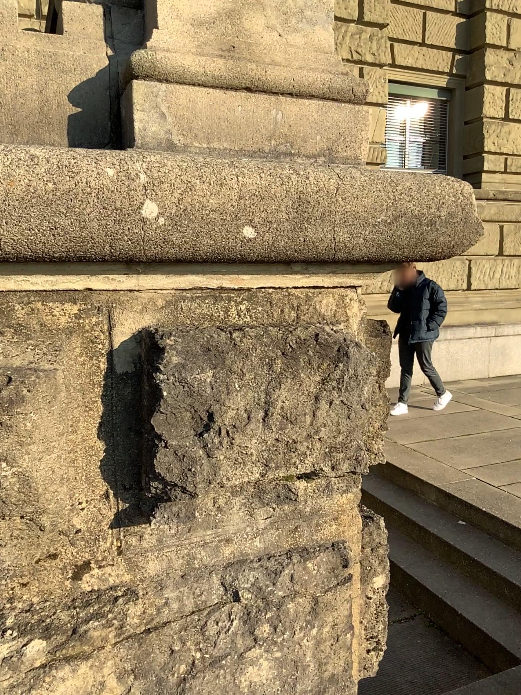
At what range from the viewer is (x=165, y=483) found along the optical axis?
89 centimetres

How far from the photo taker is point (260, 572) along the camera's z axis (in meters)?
1.03

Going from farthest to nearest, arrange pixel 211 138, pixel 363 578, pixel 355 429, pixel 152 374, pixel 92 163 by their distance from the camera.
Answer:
pixel 363 578 > pixel 355 429 > pixel 211 138 > pixel 152 374 > pixel 92 163

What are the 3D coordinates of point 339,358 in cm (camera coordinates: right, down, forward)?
(13, 3, 96)

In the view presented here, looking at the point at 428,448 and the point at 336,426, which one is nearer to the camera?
the point at 336,426

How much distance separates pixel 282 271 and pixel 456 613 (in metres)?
3.06

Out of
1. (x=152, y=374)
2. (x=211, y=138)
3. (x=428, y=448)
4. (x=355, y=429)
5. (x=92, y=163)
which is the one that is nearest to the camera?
(x=92, y=163)

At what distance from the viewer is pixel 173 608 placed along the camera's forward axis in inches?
37.5

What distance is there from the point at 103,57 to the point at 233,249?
433 millimetres

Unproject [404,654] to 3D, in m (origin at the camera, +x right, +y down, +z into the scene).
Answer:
(0.79, 1.71, 3.15)

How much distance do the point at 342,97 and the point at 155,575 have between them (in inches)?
34.7

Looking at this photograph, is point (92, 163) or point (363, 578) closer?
point (92, 163)

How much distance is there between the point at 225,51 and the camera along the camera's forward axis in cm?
96

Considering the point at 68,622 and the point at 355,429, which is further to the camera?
the point at 355,429

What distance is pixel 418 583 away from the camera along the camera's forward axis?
366cm

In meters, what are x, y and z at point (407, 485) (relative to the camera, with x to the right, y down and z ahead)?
(1.17, 1.15, 4.56)

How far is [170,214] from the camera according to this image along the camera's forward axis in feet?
2.55

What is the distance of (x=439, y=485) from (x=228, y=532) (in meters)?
3.64

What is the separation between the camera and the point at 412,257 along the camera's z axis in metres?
0.95

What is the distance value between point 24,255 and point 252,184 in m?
0.32

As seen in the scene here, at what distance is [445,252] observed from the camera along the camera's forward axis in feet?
3.12

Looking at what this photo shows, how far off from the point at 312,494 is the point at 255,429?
0.20 m

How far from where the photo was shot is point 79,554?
0.93 meters
